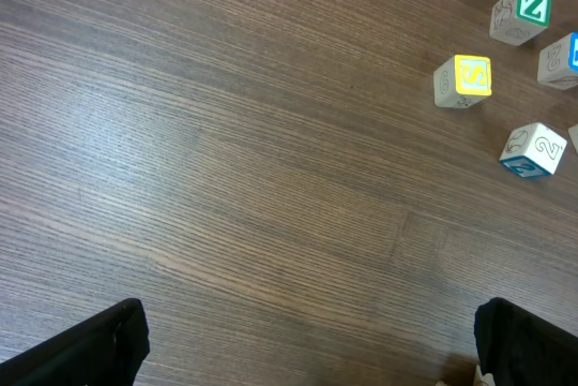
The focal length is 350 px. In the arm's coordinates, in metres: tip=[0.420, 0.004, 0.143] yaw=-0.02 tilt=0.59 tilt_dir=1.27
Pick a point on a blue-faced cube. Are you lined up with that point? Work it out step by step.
Blue-faced cube: pixel (569, 64)
Spot straight below the gripper: (277, 264)
Gap right in the image: about 0.225 m
Gap up in the image: about 0.156 m
Image right, in the arm's axes = (cos(yaw), sin(yaw)) = (cos(-0.02), sin(-0.02)) = (1.000, -0.020)
Image up, in the arm's axes = (-sin(yaw), cos(yaw)) = (0.020, 1.000)
Move = gap right * image right + gap up * image up = 0.225 * (1.000, -0.020) + 0.156 * (0.020, 1.000) = (0.228, 0.151) m
New position = tip + move = (0.420, 0.004) + (0.228, 0.151) = (0.648, 0.155) m
Length of the move = sqrt(0.228^2 + 0.151^2) = 0.273 m
Lined up (within 0.02 m)? 0.273 >= 0.02, so no
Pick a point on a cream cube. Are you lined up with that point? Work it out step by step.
Cream cube: pixel (534, 148)
Spot straight below the gripper: (277, 264)
Gap right in the image: about 0.189 m
Gap up in the image: about 0.086 m
Image right, in the arm's axes = (cos(yaw), sin(yaw)) = (cos(-0.02), sin(-0.02)) = (1.000, -0.020)
Image up, in the arm's axes = (-sin(yaw), cos(yaw)) = (0.020, 1.000)
Move = gap right * image right + gap up * image up = 0.189 * (1.000, -0.020) + 0.086 * (0.020, 1.000) = (0.191, 0.082) m
New position = tip + move = (0.420, 0.004) + (0.191, 0.082) = (0.611, 0.086) m
Length of the move = sqrt(0.191^2 + 0.082^2) = 0.208 m
Lined up (within 0.02 m)? 0.208 >= 0.02, so no
